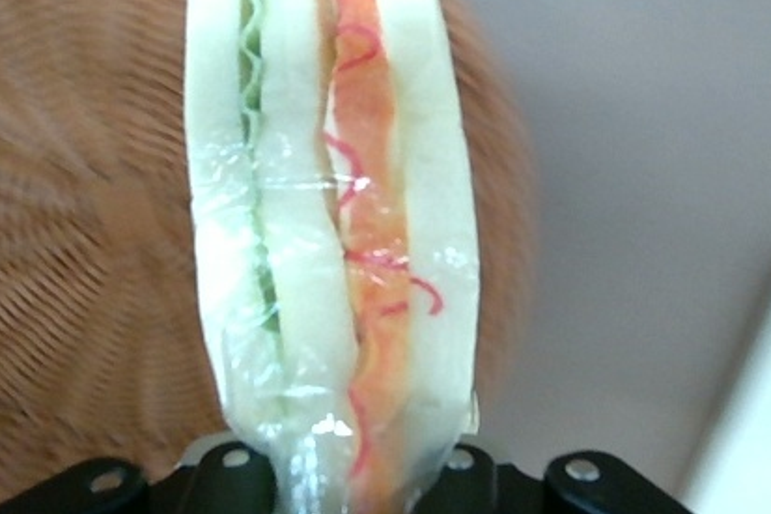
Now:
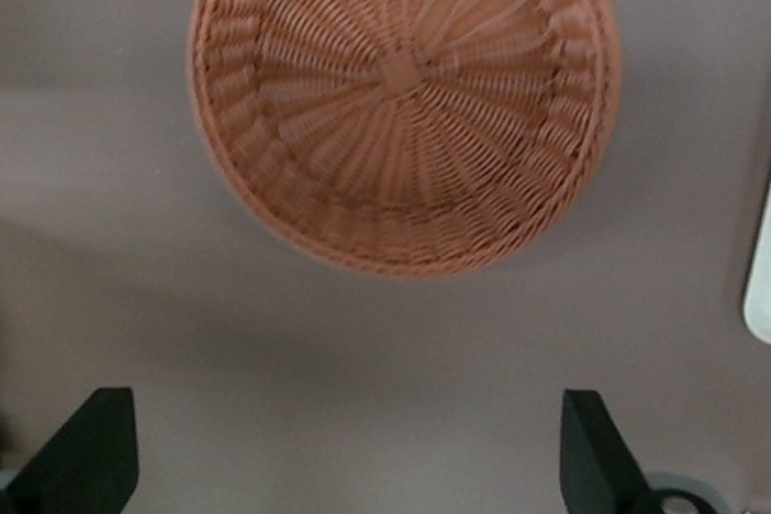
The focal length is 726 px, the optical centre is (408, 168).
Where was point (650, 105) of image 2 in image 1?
[550, 334]
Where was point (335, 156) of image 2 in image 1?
out of view
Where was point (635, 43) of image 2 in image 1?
[546, 234]
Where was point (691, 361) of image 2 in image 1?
out of view
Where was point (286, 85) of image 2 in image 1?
out of view
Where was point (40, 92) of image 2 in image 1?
out of view
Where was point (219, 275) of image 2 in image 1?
out of view
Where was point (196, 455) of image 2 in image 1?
out of view
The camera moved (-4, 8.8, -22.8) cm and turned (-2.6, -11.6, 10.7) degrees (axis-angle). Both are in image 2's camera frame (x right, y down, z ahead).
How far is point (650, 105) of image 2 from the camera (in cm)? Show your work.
Same point in image 1: (550, 334)
Lens distortion: small
Corrected for the turn = (550, 334) rotated by (2.6, 11.6, -10.7) degrees = (736, 265)
Shift in y = 265 − 105 = 160 px
Pixels from centre = 265 − 168 = 97 px
Depth = (focal length × move down − pixels from centre × move ahead) ÷ shift = (726 × 8.8 − 97 × (-22.8)) ÷ 160 = (6388.8 − (-2211.6)) ÷ 160 = 8600.4 ÷ 160 = 53.8 cm
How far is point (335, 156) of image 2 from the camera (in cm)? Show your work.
Same point in image 1: out of view, so can't triangulate
Depth ≈ 55.7 cm
